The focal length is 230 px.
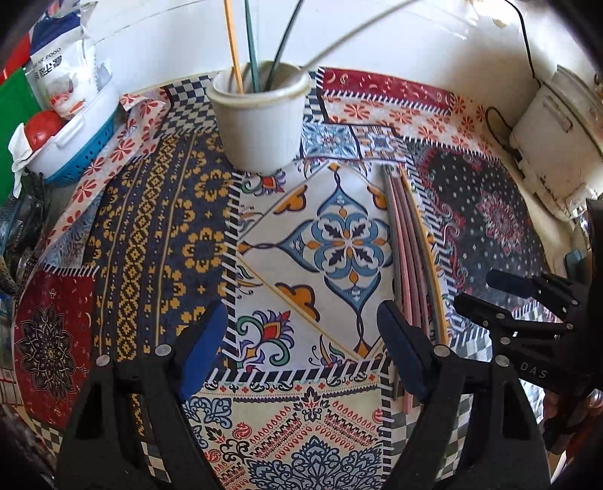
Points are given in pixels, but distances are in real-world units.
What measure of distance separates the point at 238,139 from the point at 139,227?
13.2 cm

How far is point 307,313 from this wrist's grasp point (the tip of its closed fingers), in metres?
0.046

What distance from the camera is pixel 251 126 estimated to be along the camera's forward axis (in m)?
0.169

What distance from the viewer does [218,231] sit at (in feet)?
0.644

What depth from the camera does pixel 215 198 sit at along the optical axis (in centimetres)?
21.0

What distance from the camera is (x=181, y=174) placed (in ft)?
0.732

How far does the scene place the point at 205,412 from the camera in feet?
0.429

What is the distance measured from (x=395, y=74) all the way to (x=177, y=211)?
375 mm

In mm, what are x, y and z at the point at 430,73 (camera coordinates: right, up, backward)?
(219, 287, -269)

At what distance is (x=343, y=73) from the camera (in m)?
0.277

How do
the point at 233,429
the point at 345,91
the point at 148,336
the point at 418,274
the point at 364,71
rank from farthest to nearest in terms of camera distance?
the point at 345,91, the point at 364,71, the point at 418,274, the point at 148,336, the point at 233,429

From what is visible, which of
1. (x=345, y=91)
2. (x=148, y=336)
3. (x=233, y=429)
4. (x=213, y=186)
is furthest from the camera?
(x=345, y=91)

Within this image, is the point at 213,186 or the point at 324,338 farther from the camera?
the point at 213,186

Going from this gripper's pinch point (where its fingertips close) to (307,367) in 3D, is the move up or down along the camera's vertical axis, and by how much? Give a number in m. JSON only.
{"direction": "down", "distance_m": 0.058}

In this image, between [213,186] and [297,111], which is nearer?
[297,111]

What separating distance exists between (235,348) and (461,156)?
382 mm

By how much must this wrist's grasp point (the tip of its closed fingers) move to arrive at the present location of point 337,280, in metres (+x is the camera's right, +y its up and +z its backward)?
(0.029, 0.004, -0.054)

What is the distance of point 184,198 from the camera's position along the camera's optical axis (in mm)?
209

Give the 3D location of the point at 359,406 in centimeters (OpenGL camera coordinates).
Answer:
(4.5, -12.6, -14.2)

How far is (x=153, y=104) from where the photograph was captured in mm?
224

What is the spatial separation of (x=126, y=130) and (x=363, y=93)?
0.374 meters

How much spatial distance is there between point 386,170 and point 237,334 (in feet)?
0.736

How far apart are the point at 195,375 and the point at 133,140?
0.303 metres

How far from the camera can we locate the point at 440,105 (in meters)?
0.310

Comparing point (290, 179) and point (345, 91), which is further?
point (345, 91)

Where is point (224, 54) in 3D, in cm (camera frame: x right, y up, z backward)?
(-11.2, 27.3, -24.0)

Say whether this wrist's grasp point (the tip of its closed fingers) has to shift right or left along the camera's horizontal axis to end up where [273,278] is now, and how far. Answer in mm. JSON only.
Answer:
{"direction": "left", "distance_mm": 22}
